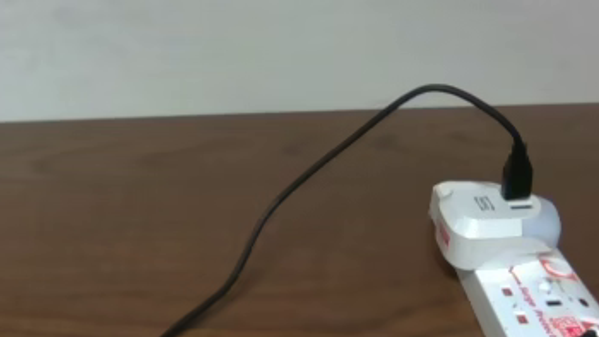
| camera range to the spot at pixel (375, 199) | 466 millimetres |
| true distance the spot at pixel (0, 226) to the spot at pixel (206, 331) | 221 millimetres |
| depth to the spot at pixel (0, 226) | 440 millimetres |
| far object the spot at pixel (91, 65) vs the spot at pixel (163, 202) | the spot at pixel (91, 65) |
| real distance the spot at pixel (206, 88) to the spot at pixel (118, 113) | 105 millimetres |
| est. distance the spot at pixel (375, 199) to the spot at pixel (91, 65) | 343 millimetres |
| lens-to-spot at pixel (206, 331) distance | 334 millimetres |
